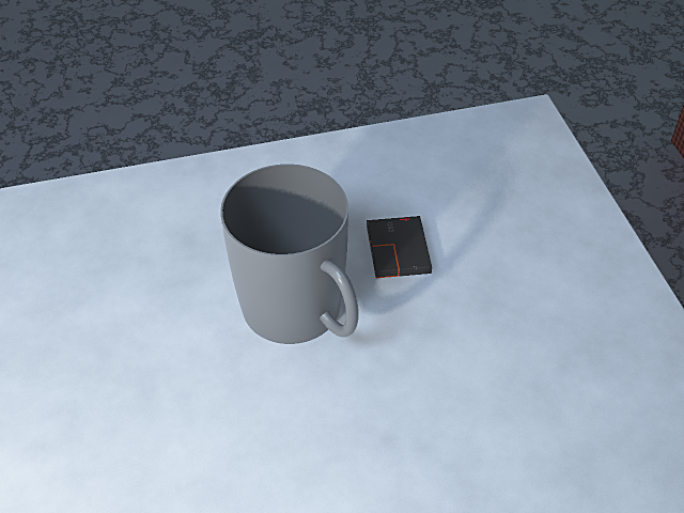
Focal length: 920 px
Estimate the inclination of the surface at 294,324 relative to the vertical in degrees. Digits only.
5

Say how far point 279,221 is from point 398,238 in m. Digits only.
0.118

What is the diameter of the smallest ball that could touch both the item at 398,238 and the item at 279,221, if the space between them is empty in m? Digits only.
0.036

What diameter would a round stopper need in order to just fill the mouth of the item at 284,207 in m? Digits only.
0.097

